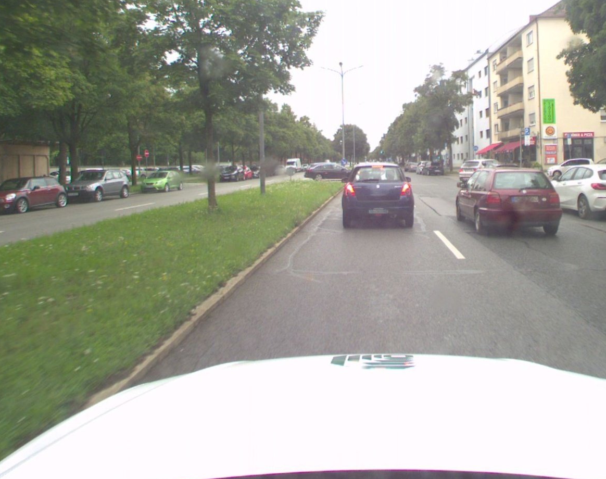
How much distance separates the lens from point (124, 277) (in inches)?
238

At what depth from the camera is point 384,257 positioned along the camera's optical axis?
26.3 ft

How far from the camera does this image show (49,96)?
75.0 ft

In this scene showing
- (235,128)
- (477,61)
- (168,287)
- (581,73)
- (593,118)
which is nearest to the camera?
(168,287)

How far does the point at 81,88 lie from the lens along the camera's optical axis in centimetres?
3149

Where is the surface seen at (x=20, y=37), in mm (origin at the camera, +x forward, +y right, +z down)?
(5434, -2926, -2104)

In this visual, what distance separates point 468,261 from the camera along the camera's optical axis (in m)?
7.52

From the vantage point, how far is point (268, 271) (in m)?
7.41

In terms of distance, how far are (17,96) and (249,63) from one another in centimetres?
1591

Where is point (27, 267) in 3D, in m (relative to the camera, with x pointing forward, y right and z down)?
(7.36, -3.60, 0.31)

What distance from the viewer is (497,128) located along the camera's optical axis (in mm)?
61520

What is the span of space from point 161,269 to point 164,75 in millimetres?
8983

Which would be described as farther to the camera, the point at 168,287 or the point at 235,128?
the point at 235,128

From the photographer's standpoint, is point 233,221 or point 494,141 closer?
point 233,221

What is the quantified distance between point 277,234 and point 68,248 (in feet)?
11.1

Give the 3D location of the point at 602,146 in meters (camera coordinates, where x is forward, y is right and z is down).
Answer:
(44.58, 28.74, -8.59)

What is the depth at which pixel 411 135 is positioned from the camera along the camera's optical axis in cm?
7680

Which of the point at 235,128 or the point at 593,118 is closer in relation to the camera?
the point at 593,118

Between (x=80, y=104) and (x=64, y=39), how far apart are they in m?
26.4

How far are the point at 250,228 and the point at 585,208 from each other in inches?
343

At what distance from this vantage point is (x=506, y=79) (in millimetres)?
57981

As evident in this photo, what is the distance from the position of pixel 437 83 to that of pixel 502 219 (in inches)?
1814

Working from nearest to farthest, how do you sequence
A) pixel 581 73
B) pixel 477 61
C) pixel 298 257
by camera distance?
pixel 298 257 → pixel 581 73 → pixel 477 61
